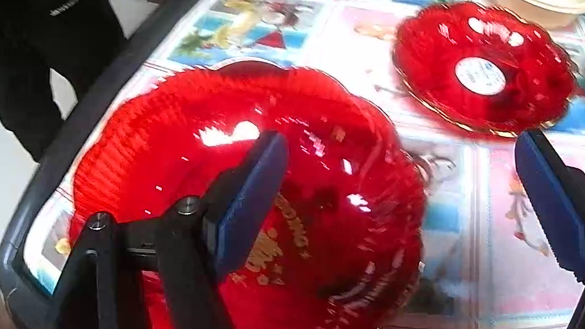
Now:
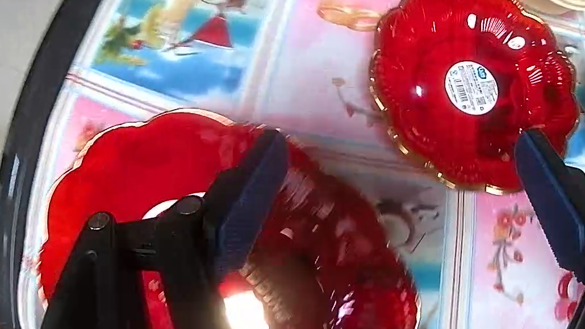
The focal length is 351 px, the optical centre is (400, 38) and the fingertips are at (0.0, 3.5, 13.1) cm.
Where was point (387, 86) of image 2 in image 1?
[407, 71]
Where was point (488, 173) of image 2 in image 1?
[500, 133]
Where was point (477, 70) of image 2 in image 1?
[485, 65]
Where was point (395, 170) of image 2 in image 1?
[415, 130]
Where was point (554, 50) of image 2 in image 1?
[550, 44]
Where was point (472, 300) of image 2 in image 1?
[493, 246]
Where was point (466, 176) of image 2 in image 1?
[480, 133]
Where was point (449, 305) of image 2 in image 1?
[468, 249]
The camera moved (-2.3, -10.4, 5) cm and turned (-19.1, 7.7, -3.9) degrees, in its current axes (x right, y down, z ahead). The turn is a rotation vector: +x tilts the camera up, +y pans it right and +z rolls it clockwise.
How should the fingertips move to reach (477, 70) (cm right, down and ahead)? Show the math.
Same point in image 1: (485, 65)
Lens distortion: small
Corrected for the turn = (485, 65) rotated by (19.1, -7.7, 3.9) degrees = (440, -49)
Shift in y = -49 − 70 = -119 px
Pixels from centre = -49 − 38 = -87 px
Depth = (focal length × move down − pixels from centre × move ahead) ÷ shift = (351 × (-10.4) − (-87) × 5) ÷ (-119) = (-3650.4 − (-435)) ÷ (-119) = -3215.4 ÷ (-119) = 27.0 cm
Right of the camera ≈ 6.1 cm
Down from the camera ≈ 2.5 cm
Offset = (right, down, depth) − fingertips = (6.1, 2.5, 27.0) − (0.0, 3.5, 13.1) = (6.1, -1.0, 13.9) cm
Between the fingers? no
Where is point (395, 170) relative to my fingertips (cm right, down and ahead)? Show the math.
Same point in image 1: (415, 130)
Lens distortion: small
Corrected for the turn = (415, 130) rotated by (19.1, -7.7, 3.9) degrees = (365, 10)
Shift in y = 10 − 170 = -160 px
Pixels from centre = 10 − 38 = -28 px
Depth = (focal length × move down − pixels from centre × move ahead) ÷ shift = (351 × (-10.4) − (-28) × 5) ÷ (-160) = (-3650.4 − (-140)) ÷ (-160) = -3510.4 ÷ (-160) = 21.9 cm
Right of the camera ≈ -0.3 cm
Down from the camera ≈ 8.7 cm
Offset = (right, down, depth) − fingertips = (-0.3, 8.7, 21.9) − (0.0, 3.5, 13.1) = (-0.3, 5.2, 8.8) cm
Between the fingers? no
